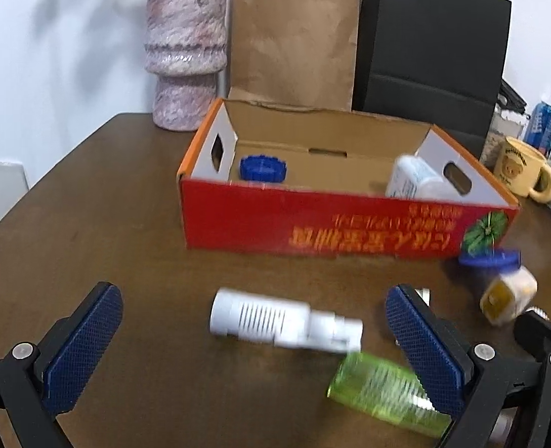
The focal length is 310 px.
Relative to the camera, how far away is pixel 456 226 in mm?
250

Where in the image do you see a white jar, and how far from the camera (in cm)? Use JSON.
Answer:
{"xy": [415, 178], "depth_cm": 28.1}

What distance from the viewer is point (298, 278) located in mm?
248

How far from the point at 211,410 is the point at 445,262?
0.247m

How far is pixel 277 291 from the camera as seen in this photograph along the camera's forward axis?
0.768 ft

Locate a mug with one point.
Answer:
(521, 173)

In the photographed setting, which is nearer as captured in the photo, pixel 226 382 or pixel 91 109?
pixel 226 382

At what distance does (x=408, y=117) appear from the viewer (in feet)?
1.447

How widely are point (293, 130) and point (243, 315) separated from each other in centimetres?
30.8

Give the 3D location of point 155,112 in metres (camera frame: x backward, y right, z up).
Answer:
(-0.453, -0.193, 0.178)

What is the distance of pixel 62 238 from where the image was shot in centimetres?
24.1

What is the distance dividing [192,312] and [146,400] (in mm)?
74

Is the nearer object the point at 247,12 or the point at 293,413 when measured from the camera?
the point at 293,413

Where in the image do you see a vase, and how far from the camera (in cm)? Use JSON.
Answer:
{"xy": [185, 57], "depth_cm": 37.5}

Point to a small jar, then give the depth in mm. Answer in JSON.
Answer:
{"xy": [503, 285], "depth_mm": 205}

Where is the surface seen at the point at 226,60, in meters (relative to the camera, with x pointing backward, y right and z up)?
(-0.427, -0.073, 0.249)

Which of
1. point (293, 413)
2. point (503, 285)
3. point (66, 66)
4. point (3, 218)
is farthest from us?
point (66, 66)

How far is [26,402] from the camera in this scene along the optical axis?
42 mm

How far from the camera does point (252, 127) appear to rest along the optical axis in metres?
0.419

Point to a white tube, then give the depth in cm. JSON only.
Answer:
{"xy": [283, 320], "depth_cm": 18.4}

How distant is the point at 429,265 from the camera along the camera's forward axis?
0.893 feet

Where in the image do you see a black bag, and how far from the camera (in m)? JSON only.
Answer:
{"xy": [432, 44], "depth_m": 0.373}

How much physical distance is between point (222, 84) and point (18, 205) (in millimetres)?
389
